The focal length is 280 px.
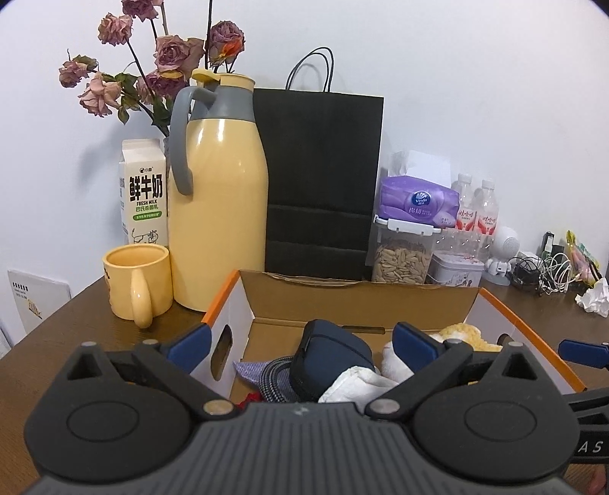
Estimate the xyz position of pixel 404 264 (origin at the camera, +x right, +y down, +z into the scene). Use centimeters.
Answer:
(17.5, 1.7, 47.0)

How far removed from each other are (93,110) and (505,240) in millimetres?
829

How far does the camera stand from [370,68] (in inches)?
19.10

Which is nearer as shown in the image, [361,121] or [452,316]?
[452,316]

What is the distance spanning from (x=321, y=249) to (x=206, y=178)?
242 mm

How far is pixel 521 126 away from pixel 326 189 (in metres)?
0.552

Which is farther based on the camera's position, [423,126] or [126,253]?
[423,126]

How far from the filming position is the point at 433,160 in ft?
1.596

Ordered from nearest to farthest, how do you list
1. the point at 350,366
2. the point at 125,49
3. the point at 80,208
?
the point at 350,366 < the point at 125,49 < the point at 80,208

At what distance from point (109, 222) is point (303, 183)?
0.503 m

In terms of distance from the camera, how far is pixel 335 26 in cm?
45.5

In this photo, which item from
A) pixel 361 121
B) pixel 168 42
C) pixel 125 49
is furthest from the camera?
pixel 125 49

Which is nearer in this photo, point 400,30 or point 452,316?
point 452,316

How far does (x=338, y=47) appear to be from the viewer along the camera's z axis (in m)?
0.471

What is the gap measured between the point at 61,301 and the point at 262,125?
2.735 feet

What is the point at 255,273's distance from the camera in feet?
1.085

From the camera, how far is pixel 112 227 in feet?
1.950

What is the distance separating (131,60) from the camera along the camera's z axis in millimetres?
469

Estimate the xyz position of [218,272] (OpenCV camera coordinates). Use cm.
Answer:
(-10.7, 2.3, 35.0)

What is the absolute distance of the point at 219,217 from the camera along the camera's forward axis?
330 millimetres

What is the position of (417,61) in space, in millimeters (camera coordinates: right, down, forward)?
(247, -417, 472)

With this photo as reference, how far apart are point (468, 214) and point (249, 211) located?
0.454 meters

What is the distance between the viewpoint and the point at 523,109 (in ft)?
1.583
